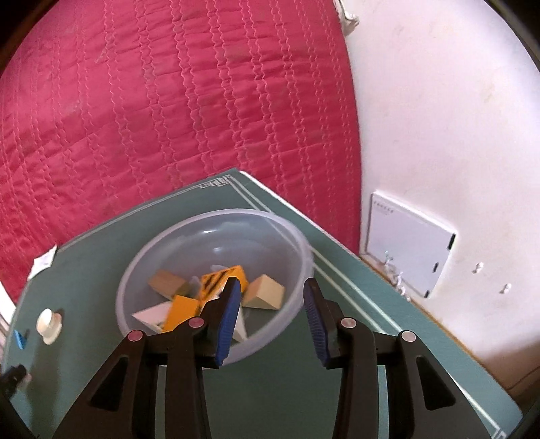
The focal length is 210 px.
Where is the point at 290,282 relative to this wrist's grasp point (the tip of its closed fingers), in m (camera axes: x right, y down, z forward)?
(0.019, 0.018, 0.077)

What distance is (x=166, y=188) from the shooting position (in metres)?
0.511

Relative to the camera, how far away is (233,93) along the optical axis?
46.9cm

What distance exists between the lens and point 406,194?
634mm

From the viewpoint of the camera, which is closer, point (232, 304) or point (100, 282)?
point (232, 304)

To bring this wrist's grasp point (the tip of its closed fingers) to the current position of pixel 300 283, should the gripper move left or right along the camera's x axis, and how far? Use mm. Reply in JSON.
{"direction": "right", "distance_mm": 24}

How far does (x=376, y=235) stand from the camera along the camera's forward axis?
836 millimetres

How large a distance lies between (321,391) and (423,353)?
10.6cm

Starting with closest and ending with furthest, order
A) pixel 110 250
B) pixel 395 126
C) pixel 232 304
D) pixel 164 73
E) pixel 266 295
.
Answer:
pixel 232 304 < pixel 266 295 < pixel 110 250 < pixel 164 73 < pixel 395 126

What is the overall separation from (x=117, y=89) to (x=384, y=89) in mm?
804

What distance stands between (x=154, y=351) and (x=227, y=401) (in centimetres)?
10.5

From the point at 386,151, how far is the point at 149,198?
0.793 meters

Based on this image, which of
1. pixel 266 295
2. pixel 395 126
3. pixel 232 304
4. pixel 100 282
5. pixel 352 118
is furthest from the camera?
pixel 352 118

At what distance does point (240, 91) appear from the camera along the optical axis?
0.473m

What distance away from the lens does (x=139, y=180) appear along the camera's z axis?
469 millimetres

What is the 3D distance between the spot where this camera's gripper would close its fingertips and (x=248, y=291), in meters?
0.075

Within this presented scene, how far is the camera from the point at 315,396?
0.116 m

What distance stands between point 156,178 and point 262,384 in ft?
1.751

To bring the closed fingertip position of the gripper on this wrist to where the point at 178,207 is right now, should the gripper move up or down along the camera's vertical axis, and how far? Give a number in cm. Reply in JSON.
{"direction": "up", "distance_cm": 8.3}

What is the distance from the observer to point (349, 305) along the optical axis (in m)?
0.180

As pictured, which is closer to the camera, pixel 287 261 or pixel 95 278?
pixel 287 261

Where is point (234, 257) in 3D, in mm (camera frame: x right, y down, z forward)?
(-46, 36, 262)

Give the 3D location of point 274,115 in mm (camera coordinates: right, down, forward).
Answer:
(13, -327, 542)

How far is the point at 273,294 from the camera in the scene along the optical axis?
0.638 feet

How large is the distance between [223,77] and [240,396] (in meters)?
0.628

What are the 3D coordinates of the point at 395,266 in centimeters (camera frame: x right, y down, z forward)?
(53.9, 16.3, 77.4)

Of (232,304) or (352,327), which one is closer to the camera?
(352,327)
